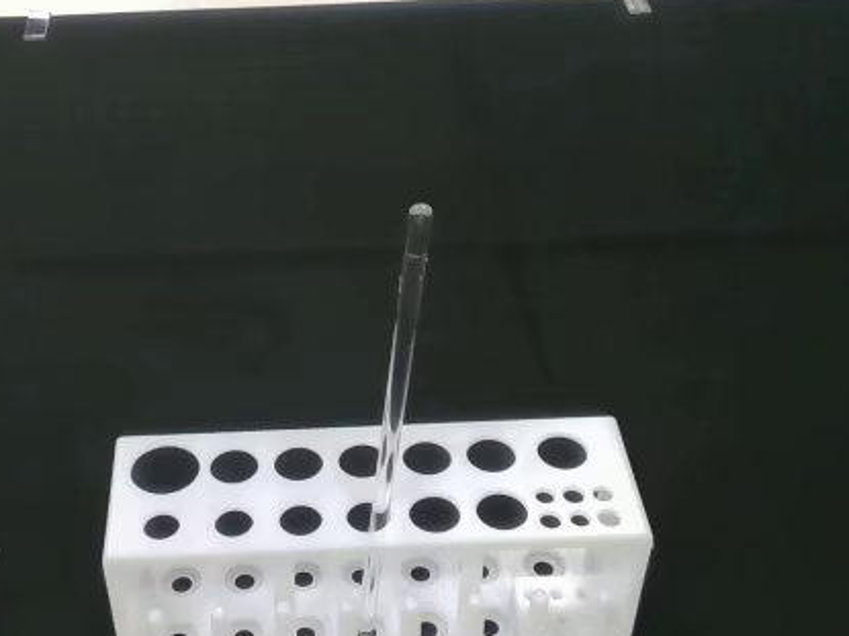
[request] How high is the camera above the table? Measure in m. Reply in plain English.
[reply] The camera is at 0.496 metres.
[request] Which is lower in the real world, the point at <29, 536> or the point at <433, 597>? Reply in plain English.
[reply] The point at <29, 536> is lower.
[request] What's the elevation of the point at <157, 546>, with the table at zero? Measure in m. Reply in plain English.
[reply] Its height is 0.091 metres.
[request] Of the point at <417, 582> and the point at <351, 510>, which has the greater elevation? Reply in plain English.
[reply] The point at <351, 510> is higher.
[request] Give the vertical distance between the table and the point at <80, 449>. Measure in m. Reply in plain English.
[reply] Its height is 0.000 metres.
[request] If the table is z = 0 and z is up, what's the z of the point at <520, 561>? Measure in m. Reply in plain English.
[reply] Its height is 0.075 metres.
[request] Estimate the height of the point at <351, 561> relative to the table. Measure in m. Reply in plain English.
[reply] It's 0.077 metres up.
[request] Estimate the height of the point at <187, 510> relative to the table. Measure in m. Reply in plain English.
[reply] It's 0.090 metres up.
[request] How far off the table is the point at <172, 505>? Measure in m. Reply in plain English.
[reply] It's 0.090 metres up.
